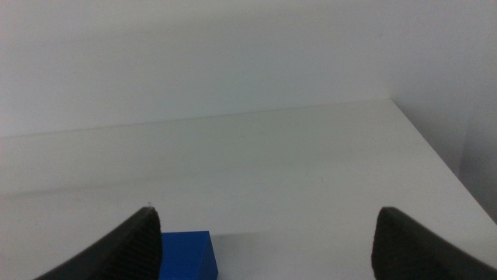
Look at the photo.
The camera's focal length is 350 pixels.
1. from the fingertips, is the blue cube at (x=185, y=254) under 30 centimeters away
Yes
